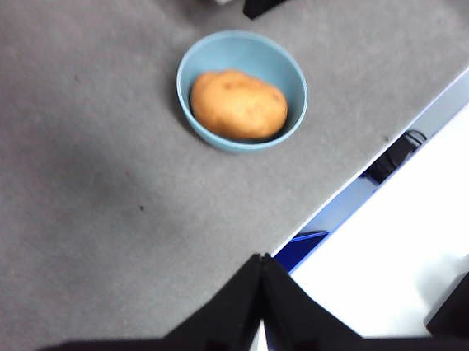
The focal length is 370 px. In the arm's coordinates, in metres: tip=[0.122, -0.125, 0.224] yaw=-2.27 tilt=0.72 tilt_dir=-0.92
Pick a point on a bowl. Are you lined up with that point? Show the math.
Bowl: pixel (271, 62)
Where the gripper would land, going straight down: (214, 308)
Offset right in the image: about 0.045 m
Offset up in the image: about 0.230 m
Image right, in the arm's axes = (cos(yaw), sin(yaw)) = (cos(-2.27), sin(-2.27)) = (-0.644, -0.765)
Image up, in the arm's axes = (-sin(yaw), cos(yaw)) = (0.765, -0.644)
Move = offset right * image right + offset up * image up = 0.045 * (-0.644, -0.765) + 0.230 * (0.765, -0.644) = (0.147, -0.183) m
Target = tip + move = (0.122, -0.125) + (0.147, -0.183) = (0.269, -0.308) m
Length of the move = sqrt(0.147^2 + (-0.183)^2) = 0.235 m
Lined up (within 0.02 m)? 0.235 >= 0.02, so no
